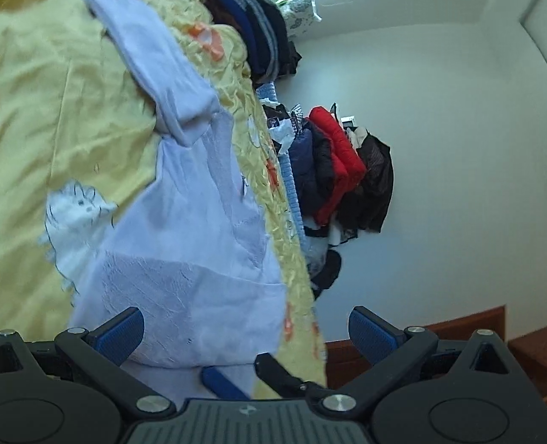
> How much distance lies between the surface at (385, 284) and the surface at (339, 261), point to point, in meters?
0.426 meters
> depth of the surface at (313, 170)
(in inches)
69.2 inches
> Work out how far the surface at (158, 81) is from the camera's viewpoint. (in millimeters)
241 millimeters
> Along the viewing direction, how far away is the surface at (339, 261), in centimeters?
235.9 centimeters
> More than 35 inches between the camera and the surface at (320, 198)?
Yep
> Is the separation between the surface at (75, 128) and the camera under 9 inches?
Yep
